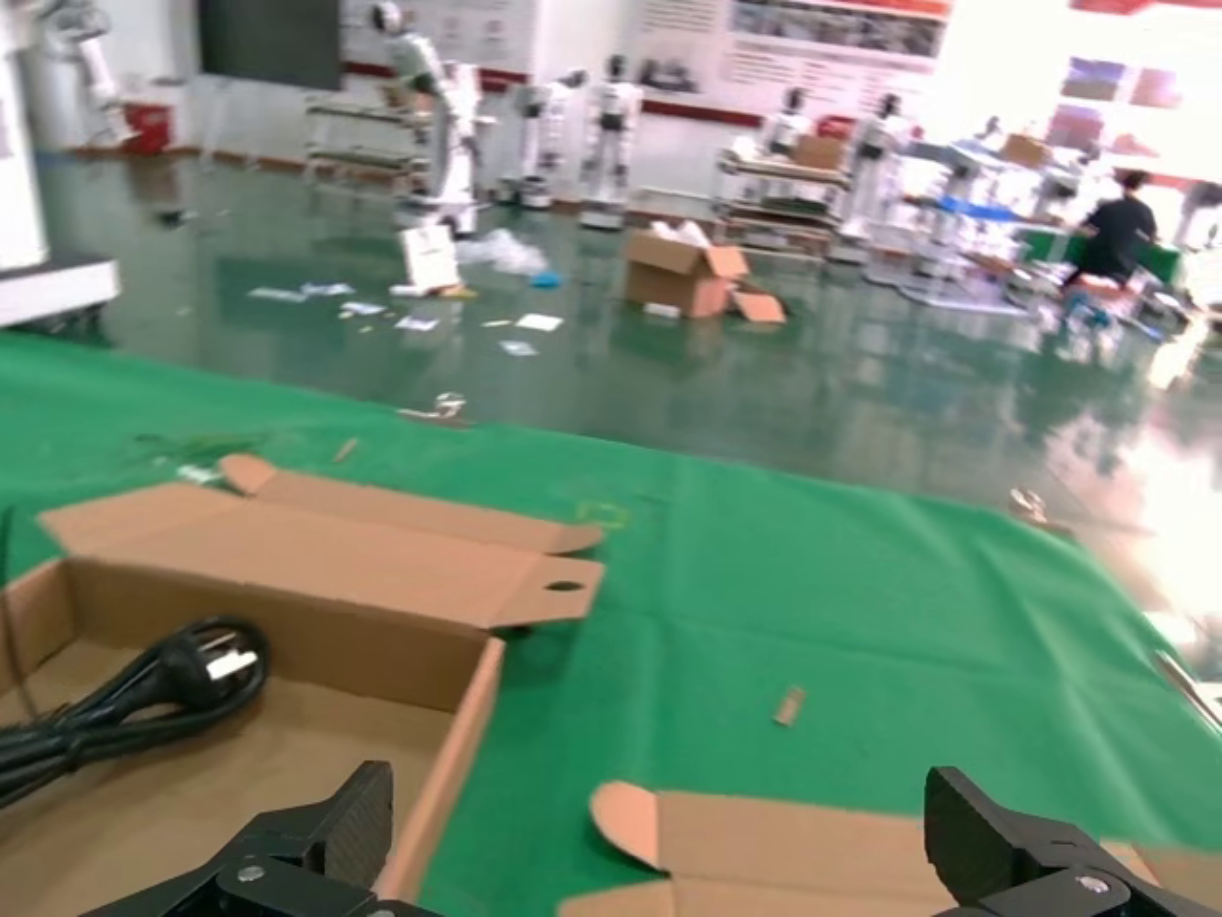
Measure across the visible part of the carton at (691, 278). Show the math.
Actual size ≈ 59.2 cm
Edge pixels: (629, 268), (730, 285)
Size in the image = √((730 - 629)² + (285 - 268)²) = 102 px
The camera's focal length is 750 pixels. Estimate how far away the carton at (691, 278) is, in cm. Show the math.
Distance from the camera = focal length · actual size / size in the image = 750 · 59.2 / 102 = 435.3 cm
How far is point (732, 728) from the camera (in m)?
0.414
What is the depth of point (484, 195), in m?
6.358
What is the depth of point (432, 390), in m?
2.886
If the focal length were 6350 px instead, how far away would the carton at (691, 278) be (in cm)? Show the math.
Distance from the camera = focal length · actual size / size in the image = 6350 · 59.2 / 102 = 3685.5 cm
